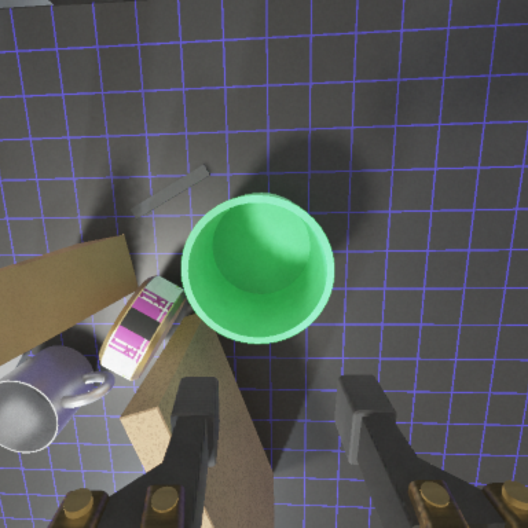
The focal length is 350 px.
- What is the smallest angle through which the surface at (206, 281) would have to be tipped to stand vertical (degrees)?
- Approx. 1 degree
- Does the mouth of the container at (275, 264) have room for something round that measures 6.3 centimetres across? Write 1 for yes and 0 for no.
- 1
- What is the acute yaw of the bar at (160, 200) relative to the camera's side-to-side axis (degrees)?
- Approx. 29 degrees
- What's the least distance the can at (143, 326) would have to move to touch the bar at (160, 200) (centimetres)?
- Approx. 5.6 centimetres
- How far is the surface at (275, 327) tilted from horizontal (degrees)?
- Approx. 89 degrees
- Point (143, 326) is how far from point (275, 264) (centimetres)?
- Approx. 12.5 centimetres
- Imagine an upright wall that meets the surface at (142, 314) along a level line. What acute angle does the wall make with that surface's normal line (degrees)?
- Approx. 39 degrees
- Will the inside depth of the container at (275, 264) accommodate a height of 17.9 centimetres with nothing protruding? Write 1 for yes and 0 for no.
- 0
